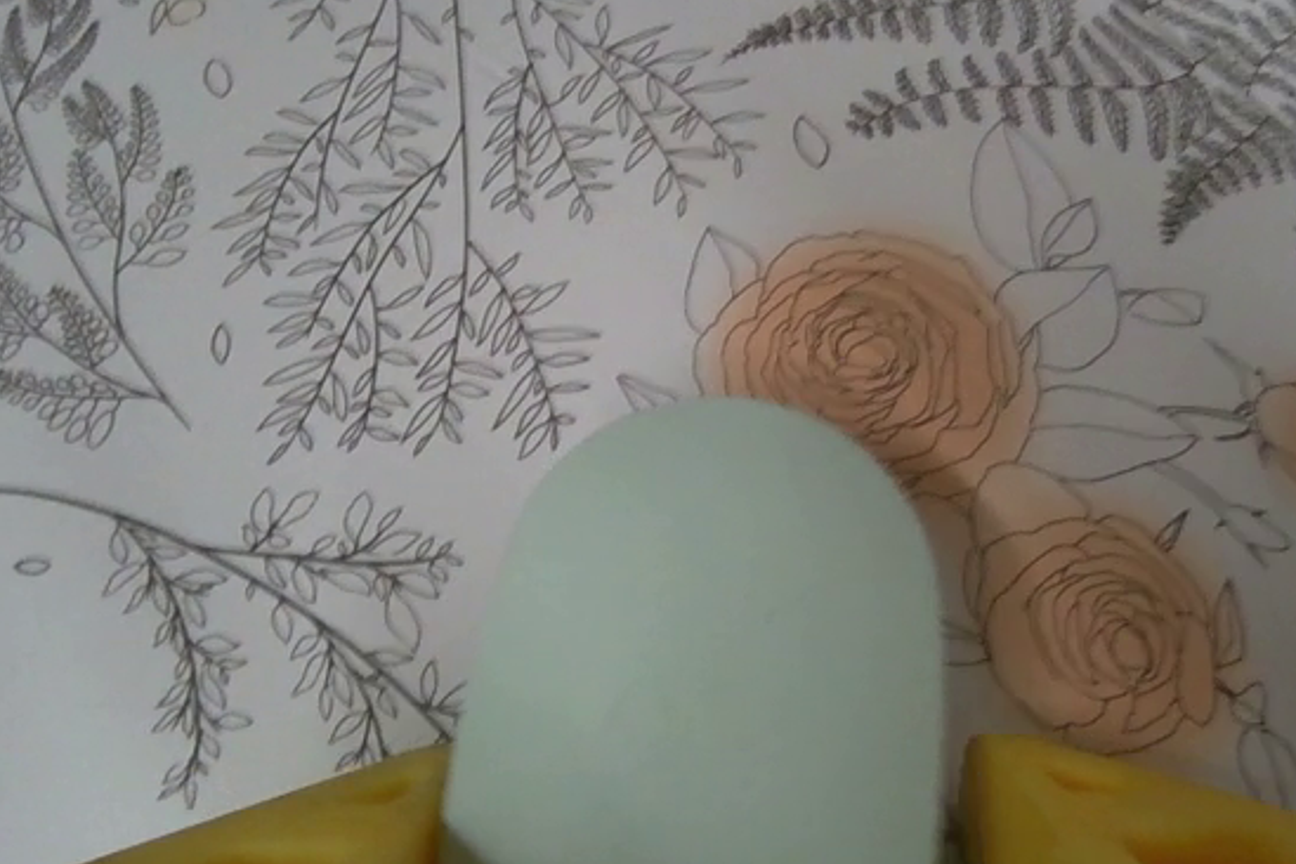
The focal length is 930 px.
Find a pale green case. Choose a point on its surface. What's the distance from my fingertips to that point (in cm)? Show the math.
Where the fingertips would meet: pixel (731, 782), depth: about 9.3 cm
Pale green case: pixel (702, 622), depth: about 7.8 cm
Ahead = object depth - fingertip depth = 7.8 - 9.3 = -1.5 cm
Right of the fingertips: about -0.3 cm
Down from the fingertips: about -1.9 cm
Distance = sqrt(ahead^2 + right^2 + down^2) = sqrt((-1.5)^2 + (-0.3)^2 + (-1.9)^2) = 2.4 cm
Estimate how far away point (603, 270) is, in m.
0.124
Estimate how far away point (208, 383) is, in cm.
11.8
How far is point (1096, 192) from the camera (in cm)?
12.7
